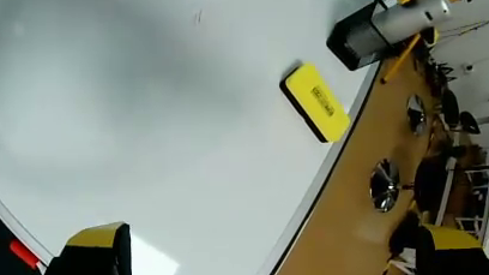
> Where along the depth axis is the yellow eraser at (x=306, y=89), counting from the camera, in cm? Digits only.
32.7
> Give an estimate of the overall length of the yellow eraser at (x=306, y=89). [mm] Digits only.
110
